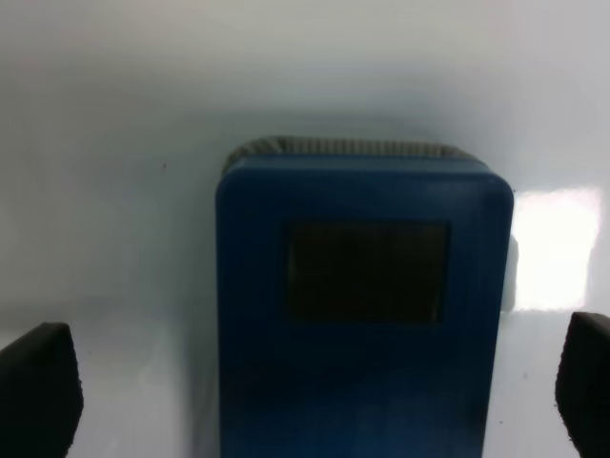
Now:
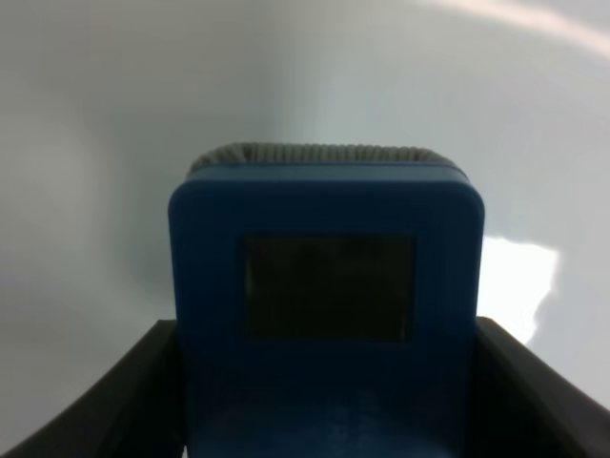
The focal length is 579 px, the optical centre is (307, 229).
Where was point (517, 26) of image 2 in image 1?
out of view
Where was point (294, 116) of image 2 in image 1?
out of view
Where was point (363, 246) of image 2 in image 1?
moved
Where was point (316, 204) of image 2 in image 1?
moved
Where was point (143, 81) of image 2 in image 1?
out of view
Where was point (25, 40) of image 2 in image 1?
out of view
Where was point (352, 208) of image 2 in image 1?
moved
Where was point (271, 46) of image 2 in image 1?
out of view
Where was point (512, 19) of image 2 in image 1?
out of view
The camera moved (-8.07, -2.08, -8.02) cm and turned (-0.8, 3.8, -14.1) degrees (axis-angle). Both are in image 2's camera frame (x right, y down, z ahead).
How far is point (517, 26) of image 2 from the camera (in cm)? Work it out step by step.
Match in image 1: out of view, so can't triangulate
Estimated depth ~ 17.8 cm
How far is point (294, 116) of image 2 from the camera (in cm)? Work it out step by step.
Match in image 1: out of view, so can't triangulate
Estimated depth ~ 18.4 cm
